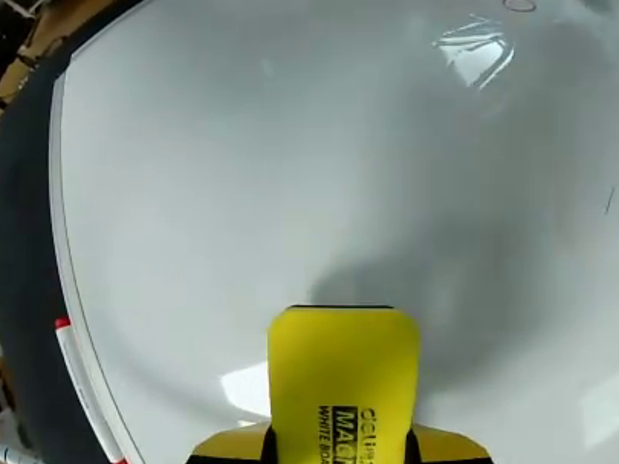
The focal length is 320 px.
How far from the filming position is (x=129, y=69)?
197 mm

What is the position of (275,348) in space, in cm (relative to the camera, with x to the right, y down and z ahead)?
(-1.1, 3.5, 9.2)

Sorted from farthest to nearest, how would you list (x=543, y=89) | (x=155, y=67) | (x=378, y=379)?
(x=155, y=67) > (x=543, y=89) > (x=378, y=379)

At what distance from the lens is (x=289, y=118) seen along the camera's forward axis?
16.5cm

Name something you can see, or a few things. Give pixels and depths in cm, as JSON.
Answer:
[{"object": "eraser", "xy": [343, 429], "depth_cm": 8.4}]

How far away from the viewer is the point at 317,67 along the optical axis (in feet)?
0.554

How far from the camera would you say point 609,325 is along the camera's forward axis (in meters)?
0.118

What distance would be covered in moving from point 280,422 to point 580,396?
166 millimetres

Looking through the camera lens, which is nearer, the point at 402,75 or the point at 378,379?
the point at 378,379

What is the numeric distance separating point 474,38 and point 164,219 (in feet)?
0.704

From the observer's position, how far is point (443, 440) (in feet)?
0.243

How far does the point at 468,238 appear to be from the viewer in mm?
141

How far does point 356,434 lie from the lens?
8.3 centimetres

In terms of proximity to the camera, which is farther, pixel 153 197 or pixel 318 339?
pixel 153 197

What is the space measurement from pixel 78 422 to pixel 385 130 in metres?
0.277

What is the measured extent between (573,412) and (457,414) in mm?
78

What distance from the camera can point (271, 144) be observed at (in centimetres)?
16.4

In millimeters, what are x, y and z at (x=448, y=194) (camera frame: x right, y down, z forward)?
(66, -20, 146)
